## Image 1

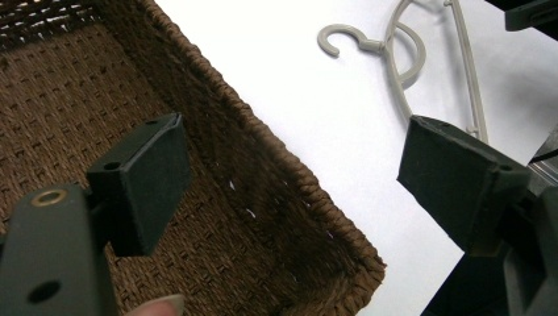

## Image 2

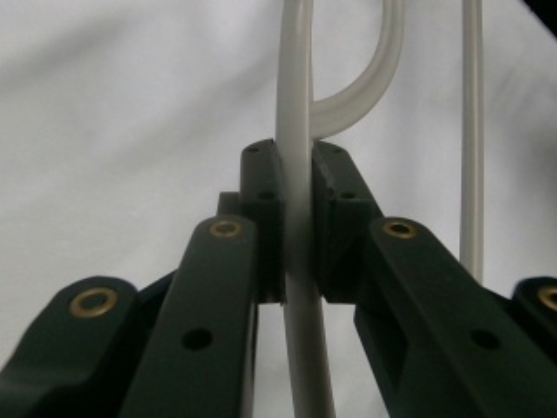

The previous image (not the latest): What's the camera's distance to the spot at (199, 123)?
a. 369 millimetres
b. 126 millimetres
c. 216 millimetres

c.

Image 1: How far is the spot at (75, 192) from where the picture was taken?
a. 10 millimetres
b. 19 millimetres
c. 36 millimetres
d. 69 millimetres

d.

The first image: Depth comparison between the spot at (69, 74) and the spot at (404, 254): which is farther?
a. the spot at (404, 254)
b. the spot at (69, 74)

b.

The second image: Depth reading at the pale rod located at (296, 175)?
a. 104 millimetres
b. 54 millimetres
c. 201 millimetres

a.

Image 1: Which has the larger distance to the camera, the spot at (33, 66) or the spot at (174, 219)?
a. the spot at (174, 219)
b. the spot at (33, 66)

b.

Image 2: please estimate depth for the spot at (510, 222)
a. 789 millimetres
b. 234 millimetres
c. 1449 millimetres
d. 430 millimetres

b.

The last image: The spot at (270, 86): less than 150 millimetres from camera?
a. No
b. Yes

a.

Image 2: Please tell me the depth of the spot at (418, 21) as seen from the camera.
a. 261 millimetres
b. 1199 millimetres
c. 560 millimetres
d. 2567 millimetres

a.

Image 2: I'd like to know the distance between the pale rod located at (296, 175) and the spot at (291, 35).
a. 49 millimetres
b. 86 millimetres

a.

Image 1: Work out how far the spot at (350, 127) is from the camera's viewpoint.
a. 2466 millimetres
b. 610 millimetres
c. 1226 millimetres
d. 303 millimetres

d.

